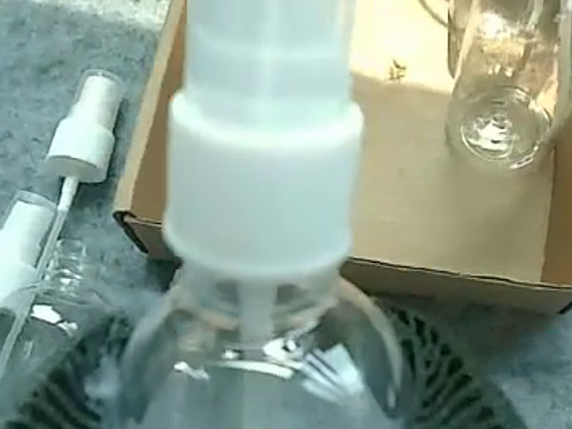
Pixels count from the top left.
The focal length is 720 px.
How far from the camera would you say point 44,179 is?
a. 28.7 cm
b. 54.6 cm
a. 28.7 cm
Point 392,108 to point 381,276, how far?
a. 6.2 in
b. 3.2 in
b. 3.2 in
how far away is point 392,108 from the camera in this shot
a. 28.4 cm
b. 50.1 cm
a. 28.4 cm
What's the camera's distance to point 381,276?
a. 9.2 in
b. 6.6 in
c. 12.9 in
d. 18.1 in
a. 9.2 in
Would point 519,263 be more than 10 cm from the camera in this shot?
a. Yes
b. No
a. Yes
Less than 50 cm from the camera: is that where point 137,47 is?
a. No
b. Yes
b. Yes
